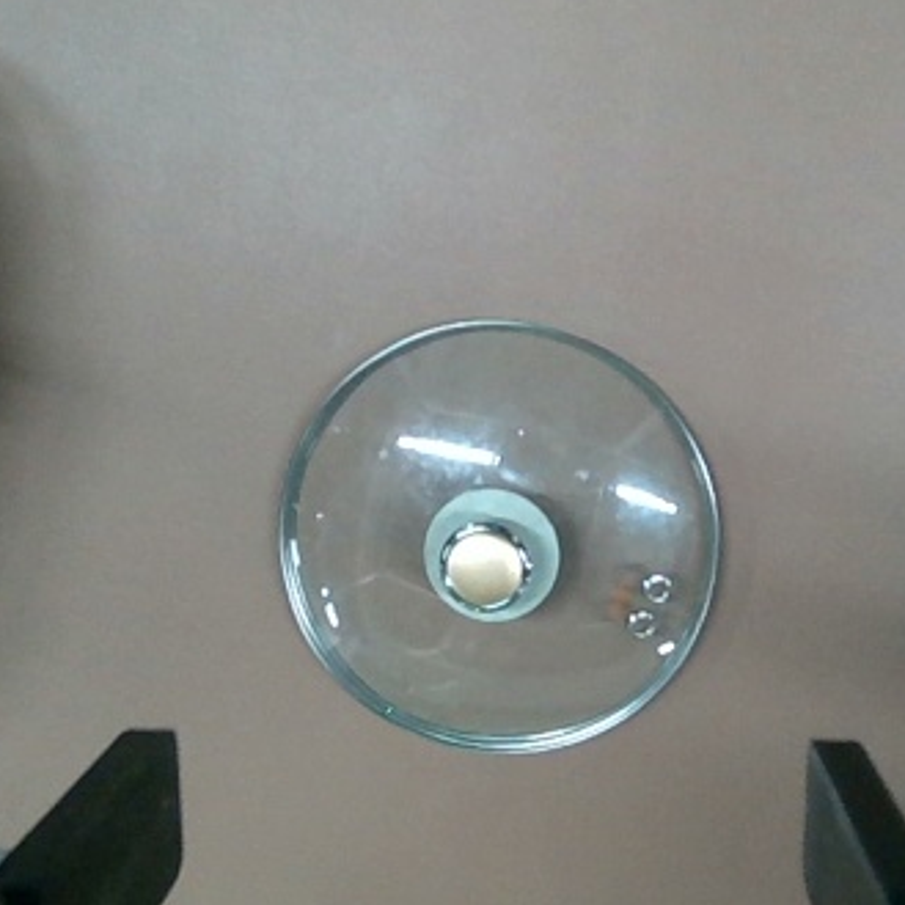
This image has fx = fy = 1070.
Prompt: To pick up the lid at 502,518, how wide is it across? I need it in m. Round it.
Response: 0.24 m.

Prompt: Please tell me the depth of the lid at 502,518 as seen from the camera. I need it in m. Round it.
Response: 0.54 m.

